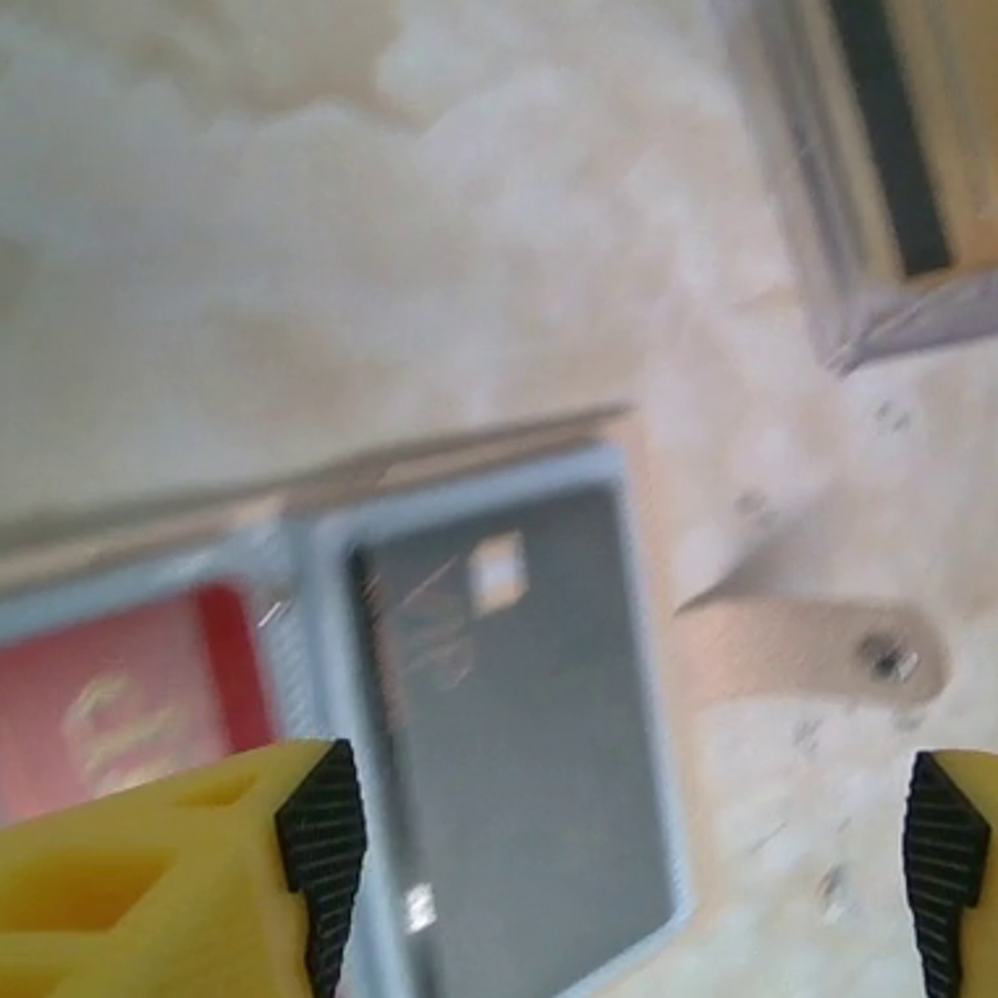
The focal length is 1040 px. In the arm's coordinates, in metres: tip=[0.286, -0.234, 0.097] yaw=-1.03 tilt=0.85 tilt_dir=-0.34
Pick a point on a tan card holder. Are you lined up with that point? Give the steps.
Tan card holder: pixel (368, 470)
Where the gripper would land if it went straight down: (294, 670)
Offset right in the picture ≈ 0.015 m
Offset up in the picture ≈ 0.029 m
Picture right, in the arm's axes = (cos(yaw), sin(yaw)) = (cos(-1.03), sin(-1.03)) = (0.515, -0.857)
Picture up, in the arm's axes = (-sin(yaw), cos(yaw)) = (0.857, 0.515)
Move = offset right · picture right + offset up · picture up = 0.015 · (0.515, -0.857) + 0.029 · (0.857, 0.515) = (0.033, 0.002) m
New position = tip + move = (0.286, -0.234) + (0.033, 0.002) = (0.319, -0.232) m
Distance to move = √(0.033² + 0.002²) = 0.033 m
Lined up (within 0.02 m)? 0.033 ≥ 0.02, so no
